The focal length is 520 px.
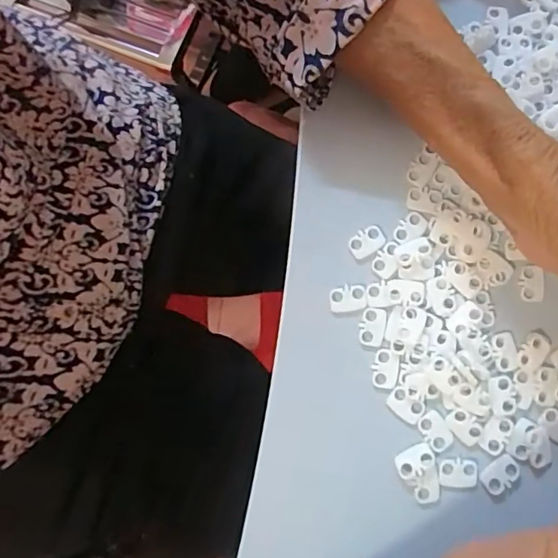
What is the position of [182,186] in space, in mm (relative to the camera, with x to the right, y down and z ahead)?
(-72, -77, 438)

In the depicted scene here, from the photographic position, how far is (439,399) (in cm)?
25.0

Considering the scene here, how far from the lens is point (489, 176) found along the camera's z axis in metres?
0.200

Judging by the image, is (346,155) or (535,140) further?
(346,155)

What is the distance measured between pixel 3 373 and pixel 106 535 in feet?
0.636

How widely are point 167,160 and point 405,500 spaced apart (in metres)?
0.298

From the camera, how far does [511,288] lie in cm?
24.7

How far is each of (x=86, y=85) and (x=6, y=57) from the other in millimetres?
124

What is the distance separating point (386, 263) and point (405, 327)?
33 millimetres

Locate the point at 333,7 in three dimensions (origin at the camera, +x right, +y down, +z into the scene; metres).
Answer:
(0.024, -0.119, 0.214)

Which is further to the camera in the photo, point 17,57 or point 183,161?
point 183,161

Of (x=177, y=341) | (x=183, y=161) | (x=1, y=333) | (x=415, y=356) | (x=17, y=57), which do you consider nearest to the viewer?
(x=415, y=356)

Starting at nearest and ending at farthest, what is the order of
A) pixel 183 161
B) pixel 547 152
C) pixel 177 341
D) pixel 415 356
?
pixel 547 152, pixel 415 356, pixel 183 161, pixel 177 341

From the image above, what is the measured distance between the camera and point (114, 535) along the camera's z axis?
483 mm

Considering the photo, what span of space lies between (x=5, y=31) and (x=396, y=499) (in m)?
0.282

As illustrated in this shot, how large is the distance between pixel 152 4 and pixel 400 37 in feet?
2.519

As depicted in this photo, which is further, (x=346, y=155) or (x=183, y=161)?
(x=183, y=161)

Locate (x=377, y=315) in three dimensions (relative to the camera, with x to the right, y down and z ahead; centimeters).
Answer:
(5.0, 1.7, 25.7)

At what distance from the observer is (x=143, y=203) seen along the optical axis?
0.413 metres

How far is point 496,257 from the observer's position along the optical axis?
0.246m

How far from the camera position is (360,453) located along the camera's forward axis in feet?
0.855

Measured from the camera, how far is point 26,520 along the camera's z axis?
1.586 ft

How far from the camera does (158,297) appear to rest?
498 mm
